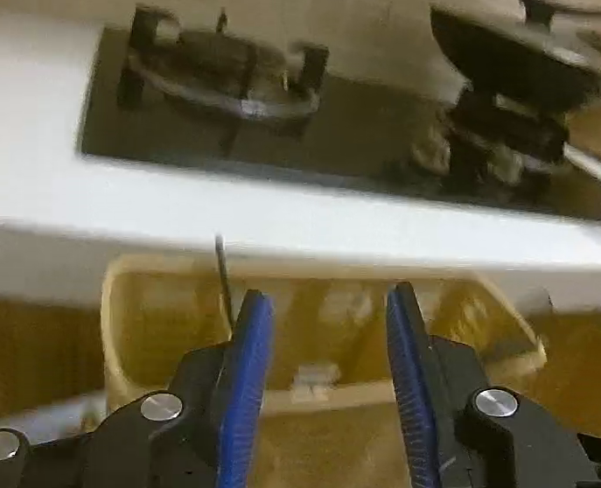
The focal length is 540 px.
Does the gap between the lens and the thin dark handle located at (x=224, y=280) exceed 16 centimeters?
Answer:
yes
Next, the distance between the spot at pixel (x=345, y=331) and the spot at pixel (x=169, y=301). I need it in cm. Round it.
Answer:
about 9 centimeters
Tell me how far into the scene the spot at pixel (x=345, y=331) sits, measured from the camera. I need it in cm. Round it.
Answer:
about 27 centimeters
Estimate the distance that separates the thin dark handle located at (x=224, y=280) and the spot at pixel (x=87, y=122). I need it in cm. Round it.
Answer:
about 22 centimeters
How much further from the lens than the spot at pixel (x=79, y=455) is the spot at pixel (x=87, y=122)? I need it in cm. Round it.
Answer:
about 29 centimeters
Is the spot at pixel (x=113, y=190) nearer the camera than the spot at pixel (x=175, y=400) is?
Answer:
no
